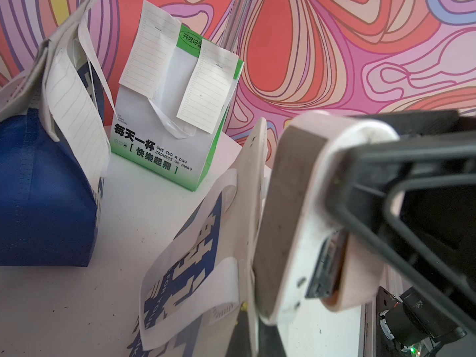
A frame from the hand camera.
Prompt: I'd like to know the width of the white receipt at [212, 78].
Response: about 0.072 meters

